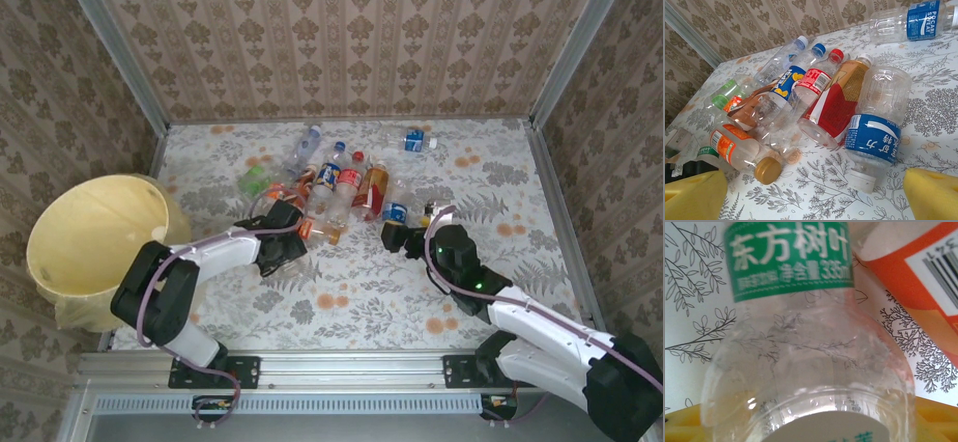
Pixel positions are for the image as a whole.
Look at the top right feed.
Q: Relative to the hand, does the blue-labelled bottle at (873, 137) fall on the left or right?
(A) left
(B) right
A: B
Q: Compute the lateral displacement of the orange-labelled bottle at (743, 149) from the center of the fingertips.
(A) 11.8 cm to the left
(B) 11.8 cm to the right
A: A
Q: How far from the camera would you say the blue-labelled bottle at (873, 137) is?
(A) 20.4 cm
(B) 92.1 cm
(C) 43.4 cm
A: A
